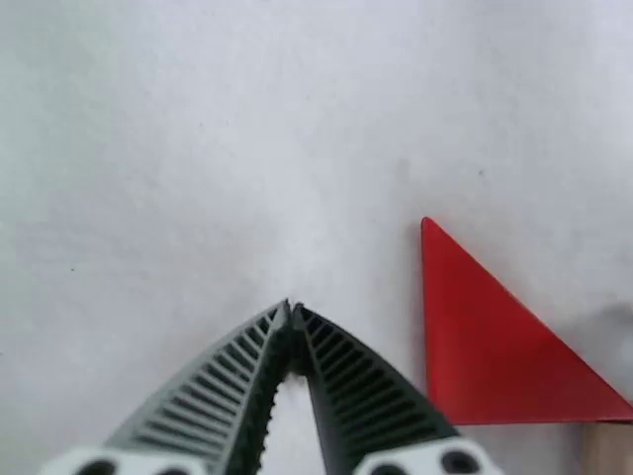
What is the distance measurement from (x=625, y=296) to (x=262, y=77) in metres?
0.144

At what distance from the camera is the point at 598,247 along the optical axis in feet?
0.497

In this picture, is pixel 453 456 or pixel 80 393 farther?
pixel 80 393

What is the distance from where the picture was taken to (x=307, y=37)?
15.6cm

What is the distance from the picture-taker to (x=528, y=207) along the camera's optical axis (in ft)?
0.500

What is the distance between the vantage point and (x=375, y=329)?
5.85 inches

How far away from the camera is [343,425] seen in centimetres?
8.7

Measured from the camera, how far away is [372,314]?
0.489 ft

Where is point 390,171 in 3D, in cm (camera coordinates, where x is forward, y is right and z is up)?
(15.3, 2.5, 2.3)

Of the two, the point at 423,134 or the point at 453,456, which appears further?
the point at 423,134

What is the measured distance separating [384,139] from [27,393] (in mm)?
146

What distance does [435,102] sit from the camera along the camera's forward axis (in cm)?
15.5

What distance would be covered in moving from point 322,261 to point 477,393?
64 mm

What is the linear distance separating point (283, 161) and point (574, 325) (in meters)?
0.112

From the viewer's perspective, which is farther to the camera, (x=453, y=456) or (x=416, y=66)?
(x=416, y=66)

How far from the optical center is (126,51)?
0.510ft

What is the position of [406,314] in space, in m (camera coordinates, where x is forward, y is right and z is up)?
(0.149, 0.030, -0.025)

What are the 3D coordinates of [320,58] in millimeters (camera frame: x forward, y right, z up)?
(156, 1, 62)

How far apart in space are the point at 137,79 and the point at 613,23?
16.9cm

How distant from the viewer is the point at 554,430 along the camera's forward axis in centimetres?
14.7

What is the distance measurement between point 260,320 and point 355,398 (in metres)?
0.036
